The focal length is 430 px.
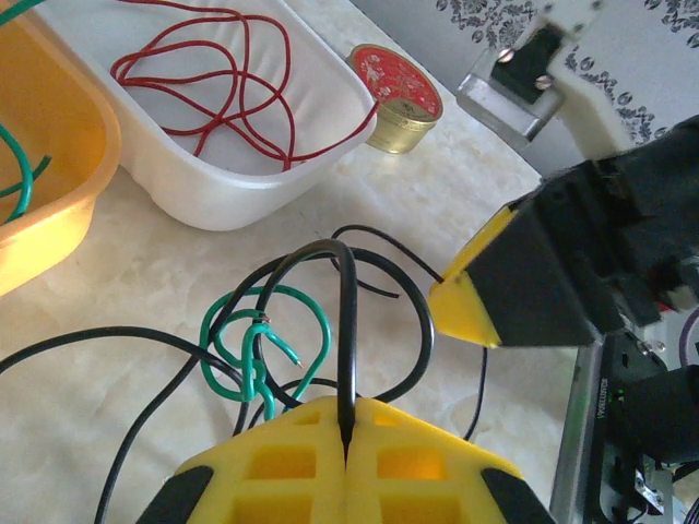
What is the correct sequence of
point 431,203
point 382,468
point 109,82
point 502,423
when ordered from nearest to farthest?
point 382,468 < point 109,82 < point 502,423 < point 431,203

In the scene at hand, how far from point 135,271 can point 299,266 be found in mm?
97

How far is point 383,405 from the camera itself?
8.6 centimetres

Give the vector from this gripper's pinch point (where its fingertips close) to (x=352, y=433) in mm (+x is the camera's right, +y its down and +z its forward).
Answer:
(1, -5, -19)

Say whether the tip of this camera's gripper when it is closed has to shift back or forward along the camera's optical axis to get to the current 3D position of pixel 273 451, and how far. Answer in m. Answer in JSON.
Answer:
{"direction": "back", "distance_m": 0.022}

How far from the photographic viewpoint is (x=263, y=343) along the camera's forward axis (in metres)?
0.24

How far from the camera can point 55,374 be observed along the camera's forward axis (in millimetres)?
186

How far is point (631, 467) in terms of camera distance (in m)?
0.31

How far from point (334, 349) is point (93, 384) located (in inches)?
4.96

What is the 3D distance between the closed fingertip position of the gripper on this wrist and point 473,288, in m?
0.10

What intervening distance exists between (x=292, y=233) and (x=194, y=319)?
0.09m

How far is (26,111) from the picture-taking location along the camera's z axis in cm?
21.6

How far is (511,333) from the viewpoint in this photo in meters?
0.17

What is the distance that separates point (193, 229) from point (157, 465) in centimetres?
12.8

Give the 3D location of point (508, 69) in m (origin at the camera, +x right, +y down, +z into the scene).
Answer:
(0.069, -0.081, 0.176)

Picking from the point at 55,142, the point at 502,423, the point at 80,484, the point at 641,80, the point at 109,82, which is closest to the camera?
the point at 80,484

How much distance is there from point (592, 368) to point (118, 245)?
37.0 centimetres

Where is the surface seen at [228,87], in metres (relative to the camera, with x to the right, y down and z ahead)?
(-0.086, -0.134, 0.323)

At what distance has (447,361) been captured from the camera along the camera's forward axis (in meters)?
0.29

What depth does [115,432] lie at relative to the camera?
185mm

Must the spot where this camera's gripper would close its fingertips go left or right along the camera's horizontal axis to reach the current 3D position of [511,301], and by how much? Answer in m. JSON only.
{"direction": "right", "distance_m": 0.066}

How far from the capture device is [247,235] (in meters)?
0.27

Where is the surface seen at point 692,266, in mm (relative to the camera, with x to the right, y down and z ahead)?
(121, 0, 147)

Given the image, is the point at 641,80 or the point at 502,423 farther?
the point at 641,80

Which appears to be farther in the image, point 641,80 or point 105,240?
point 641,80

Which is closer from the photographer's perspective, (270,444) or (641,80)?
(270,444)

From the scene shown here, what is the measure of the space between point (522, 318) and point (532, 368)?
191mm
